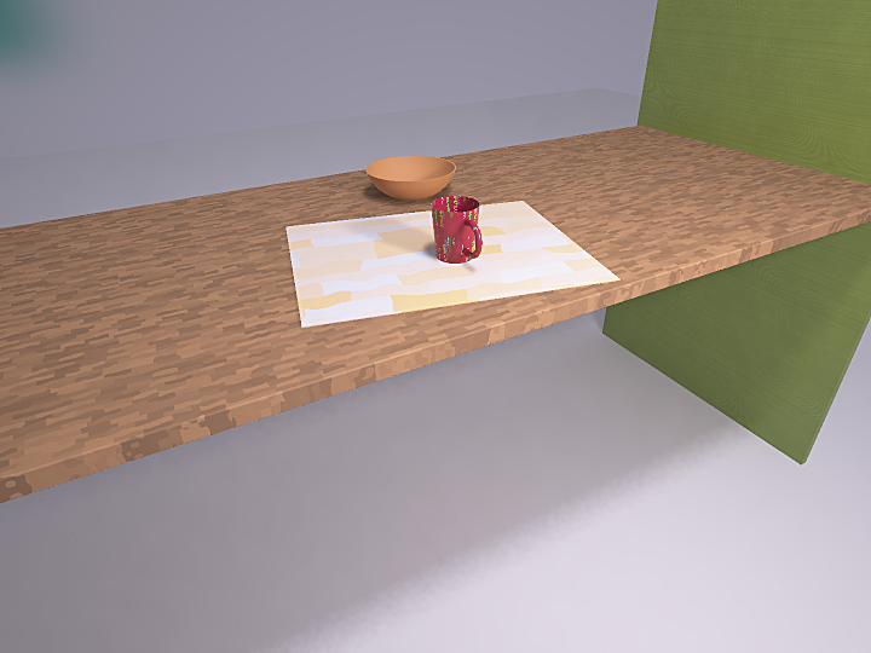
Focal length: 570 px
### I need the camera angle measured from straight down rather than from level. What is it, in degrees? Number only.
58

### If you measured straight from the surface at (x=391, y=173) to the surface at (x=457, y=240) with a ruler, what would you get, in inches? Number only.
17

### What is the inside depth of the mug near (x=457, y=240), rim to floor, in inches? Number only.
3

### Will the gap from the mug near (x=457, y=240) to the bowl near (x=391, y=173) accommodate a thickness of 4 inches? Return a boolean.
True

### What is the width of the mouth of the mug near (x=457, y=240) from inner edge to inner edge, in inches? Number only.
3

